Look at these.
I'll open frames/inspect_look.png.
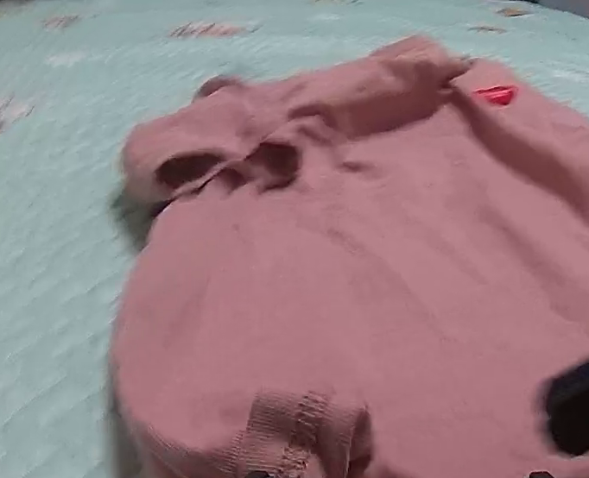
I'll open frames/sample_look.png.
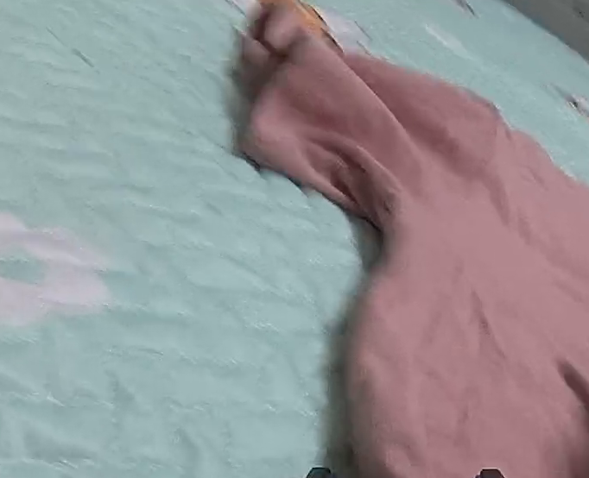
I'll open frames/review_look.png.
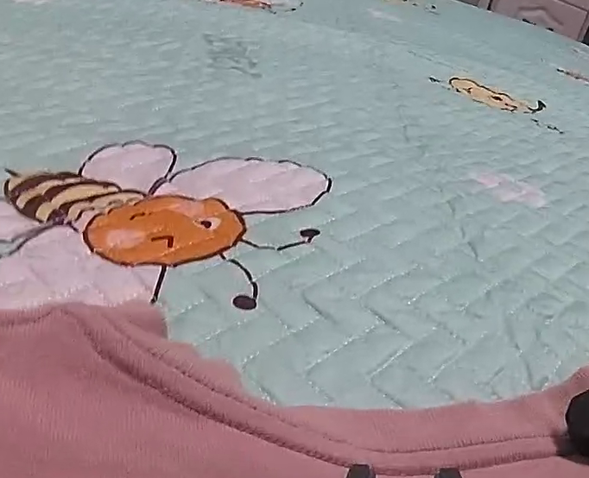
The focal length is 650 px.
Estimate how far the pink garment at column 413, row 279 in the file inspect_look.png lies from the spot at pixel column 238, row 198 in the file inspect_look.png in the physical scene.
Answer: Estimated: 11.8 centimeters.
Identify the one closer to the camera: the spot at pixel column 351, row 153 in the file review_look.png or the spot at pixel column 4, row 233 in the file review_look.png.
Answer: The spot at pixel column 4, row 233 in the file review_look.png is in front.
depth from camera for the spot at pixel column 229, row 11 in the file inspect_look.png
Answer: About 113.7 centimeters.
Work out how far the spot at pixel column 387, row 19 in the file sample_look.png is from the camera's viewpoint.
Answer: It's about 58.5 centimeters away.
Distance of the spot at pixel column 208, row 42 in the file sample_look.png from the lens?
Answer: Estimated at 34.1 centimeters.
